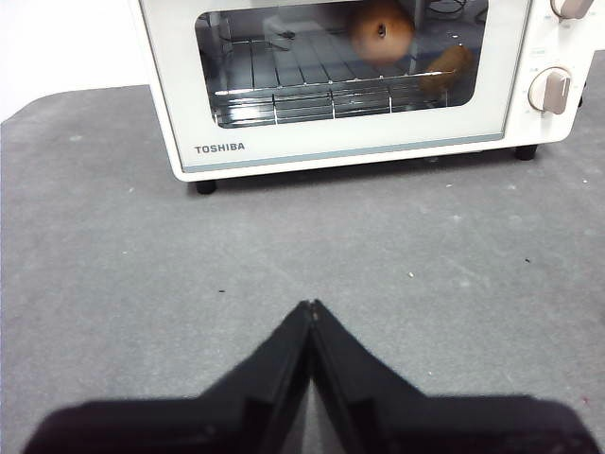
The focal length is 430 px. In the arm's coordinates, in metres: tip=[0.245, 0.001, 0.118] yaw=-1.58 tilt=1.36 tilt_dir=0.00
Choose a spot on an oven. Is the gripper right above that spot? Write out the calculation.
Oven: pixel (285, 152)
Spot straight below the gripper: below the image
Error right in the image ≈ -0.024 m
Error up in the image ≈ 0.269 m
Image right, in the arm's axes = (cos(yaw), sin(yaw)) = (cos(-1.58), sin(-1.58)) = (-0.009, -1.000)
Image up, in the arm's axes = (-sin(yaw), cos(yaw)) = (1.000, -0.009)
Move = error right × image right + error up × image up = -0.024 × (-0.009, -1.000) + 0.269 × (1.000, -0.009) = (0.269, 0.022) m
Target = tip + move = (0.245, 0.001) + (0.269, 0.022) = (0.514, 0.023) m
Length of the move = √(0.269² + 0.022²) = 0.270 m
Lined up (within 0.02 m)? 0.270 ≥ 0.02, so no
